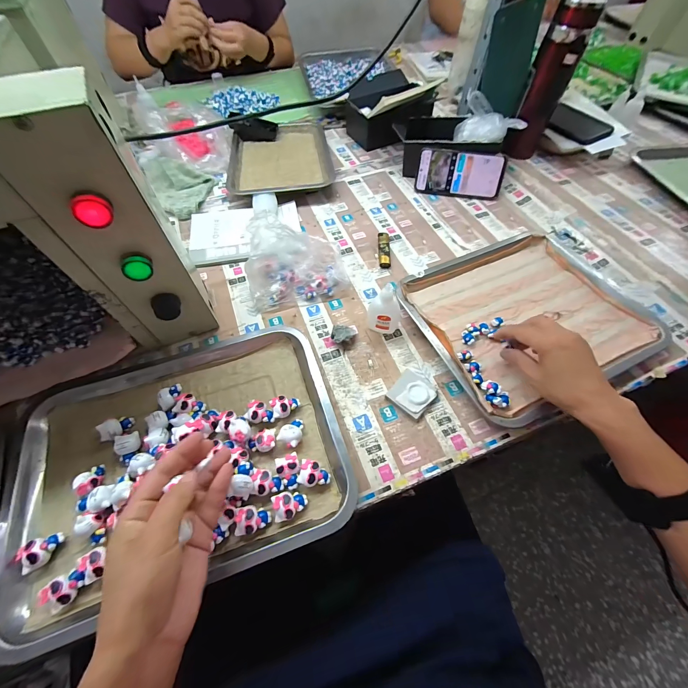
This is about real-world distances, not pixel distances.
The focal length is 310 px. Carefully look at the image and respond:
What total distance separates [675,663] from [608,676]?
0.167 m

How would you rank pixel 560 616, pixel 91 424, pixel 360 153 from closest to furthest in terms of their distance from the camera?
pixel 91 424 < pixel 360 153 < pixel 560 616

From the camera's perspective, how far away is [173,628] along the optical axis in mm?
212

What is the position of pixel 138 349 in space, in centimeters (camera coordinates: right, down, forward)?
(-28.2, 0.8, 42.5)

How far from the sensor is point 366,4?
62.60 inches

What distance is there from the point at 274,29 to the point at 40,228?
1042 millimetres

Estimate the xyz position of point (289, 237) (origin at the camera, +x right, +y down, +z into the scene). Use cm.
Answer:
(-8.0, -15.6, 45.0)

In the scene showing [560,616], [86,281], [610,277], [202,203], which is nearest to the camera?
[86,281]

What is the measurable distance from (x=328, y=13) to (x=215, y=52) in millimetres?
1207

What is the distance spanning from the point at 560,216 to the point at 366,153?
1.399ft

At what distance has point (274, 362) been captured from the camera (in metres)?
0.422

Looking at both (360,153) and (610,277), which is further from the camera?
(360,153)

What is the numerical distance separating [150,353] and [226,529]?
0.861 ft

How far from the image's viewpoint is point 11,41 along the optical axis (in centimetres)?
34.7

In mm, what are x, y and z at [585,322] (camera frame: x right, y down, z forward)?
(357, -32, 457)

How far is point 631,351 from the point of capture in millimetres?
424

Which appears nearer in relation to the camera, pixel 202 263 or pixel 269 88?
pixel 202 263

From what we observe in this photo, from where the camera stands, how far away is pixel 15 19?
1.301 ft

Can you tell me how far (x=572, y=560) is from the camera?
2.827 feet

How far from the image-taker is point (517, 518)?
3.037ft

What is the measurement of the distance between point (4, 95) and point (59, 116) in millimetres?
54

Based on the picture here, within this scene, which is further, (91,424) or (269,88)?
(269,88)

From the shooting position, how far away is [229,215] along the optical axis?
0.589 metres
